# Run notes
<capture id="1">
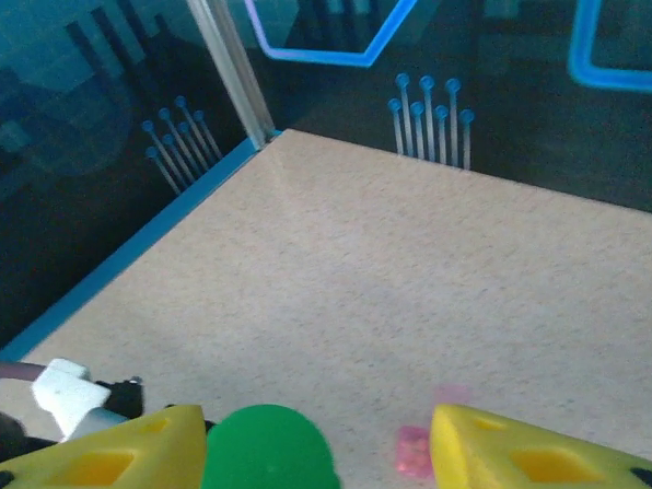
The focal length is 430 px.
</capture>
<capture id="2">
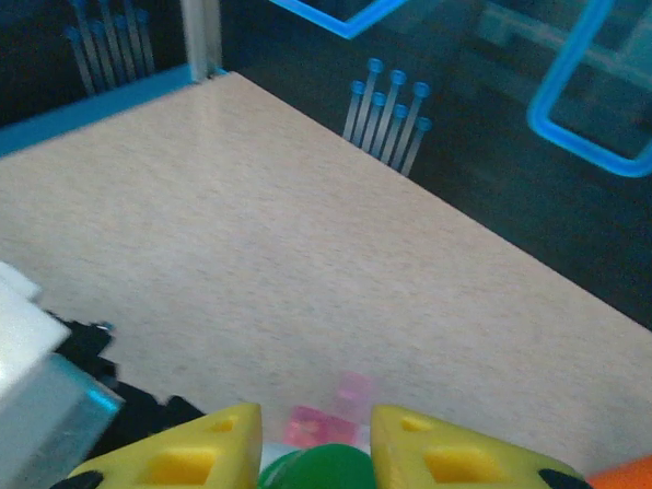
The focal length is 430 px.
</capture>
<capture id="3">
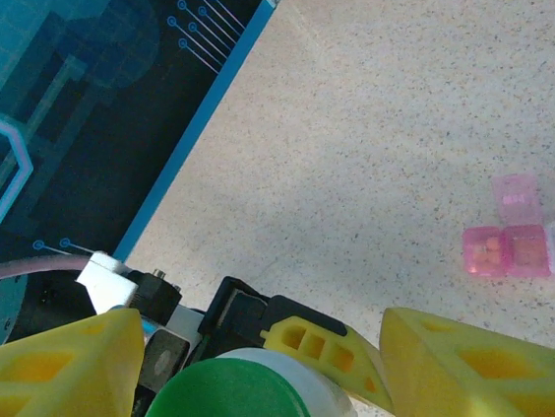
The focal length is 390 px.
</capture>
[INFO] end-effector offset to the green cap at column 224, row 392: Left: 8 millimetres, down: 8 millimetres and back: 12 millimetres
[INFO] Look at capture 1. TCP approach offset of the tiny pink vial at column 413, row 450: 192 millimetres
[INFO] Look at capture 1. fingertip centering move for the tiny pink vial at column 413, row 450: Right: 87 millimetres and down: 233 millimetres
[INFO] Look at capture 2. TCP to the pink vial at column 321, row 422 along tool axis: 200 millimetres
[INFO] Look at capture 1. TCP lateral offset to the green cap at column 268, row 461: Left: 13 millimetres
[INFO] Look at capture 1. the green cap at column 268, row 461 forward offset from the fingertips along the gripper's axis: 15 millimetres
